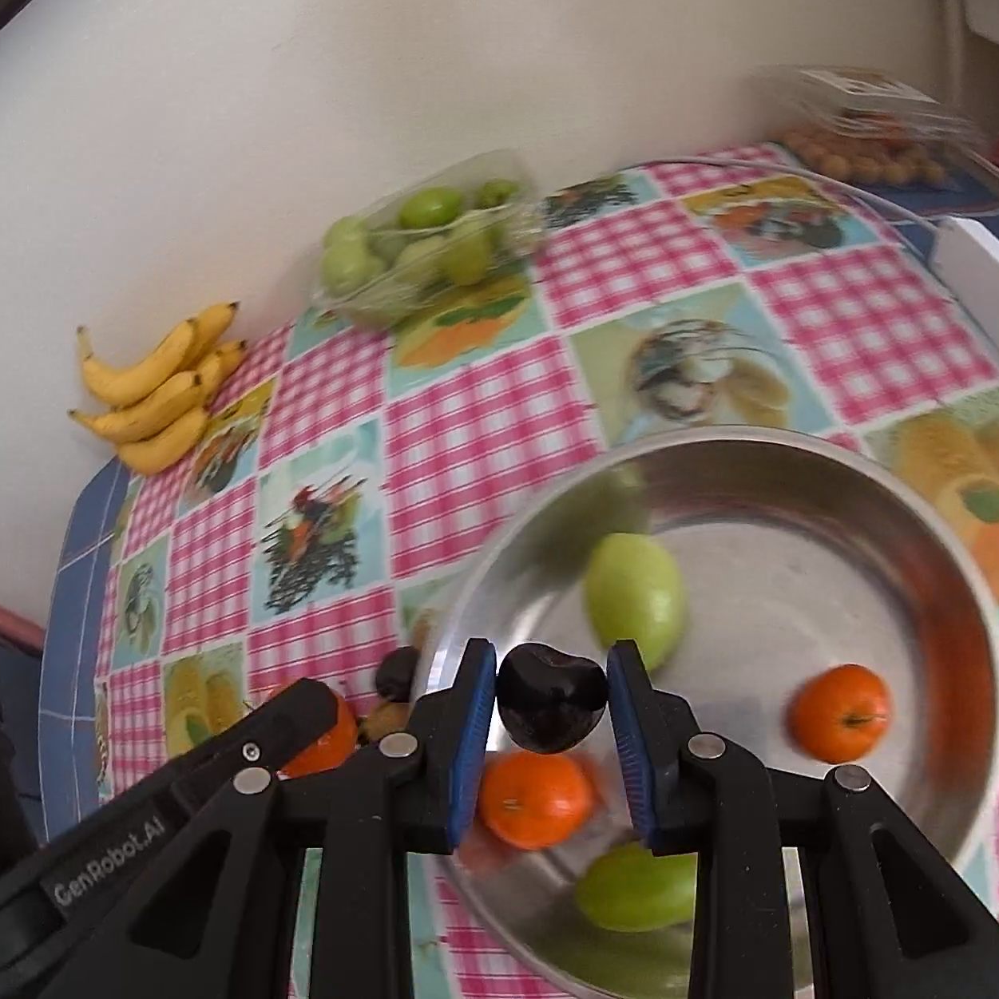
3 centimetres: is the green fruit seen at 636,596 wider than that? yes
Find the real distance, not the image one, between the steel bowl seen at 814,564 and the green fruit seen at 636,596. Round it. About 8 centimetres apart.
